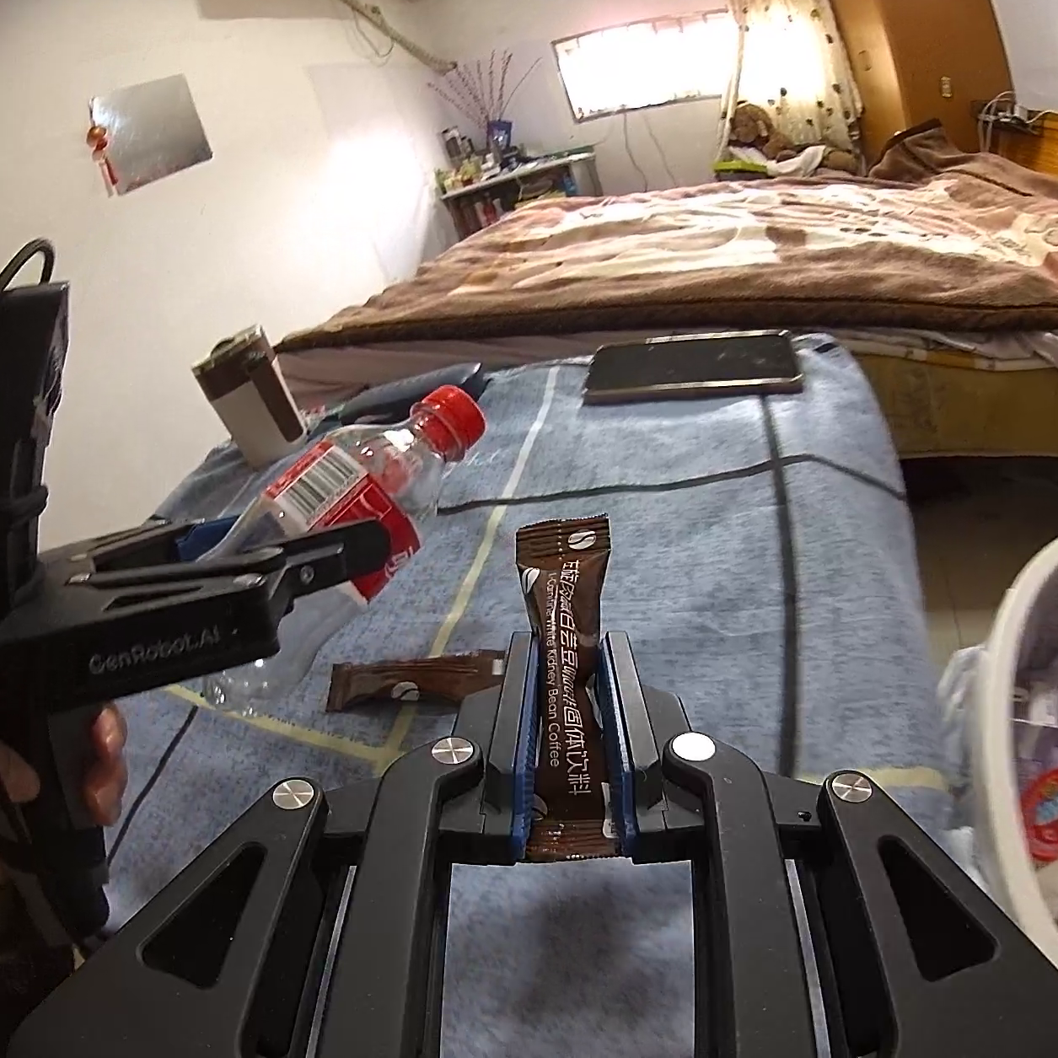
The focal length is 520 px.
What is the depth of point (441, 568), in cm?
28.1
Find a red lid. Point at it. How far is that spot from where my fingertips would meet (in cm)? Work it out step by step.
Where the fingertips would meet: pixel (564, 665), depth ~ 12.9 cm
Red lid: pixel (463, 420), depth ~ 21.2 cm
Ahead = object depth - fingertip depth = 21.2 - 12.9 = 8.3 cm
Right of the fingertips ~ -4.1 cm
Down from the fingertips ~ -7.9 cm
Straight-line distance = sqrt(ahead**2 + right**2 + down**2) = sqrt(8.3**2 + (-4.1)**2 + (-7.9)**2) = 12.2 cm
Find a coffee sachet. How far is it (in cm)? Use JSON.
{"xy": [561, 557], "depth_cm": 13.6}
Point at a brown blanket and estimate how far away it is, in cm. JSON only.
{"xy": [833, 238], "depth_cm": 77.0}
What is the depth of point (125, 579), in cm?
10.3
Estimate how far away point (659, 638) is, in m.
0.204
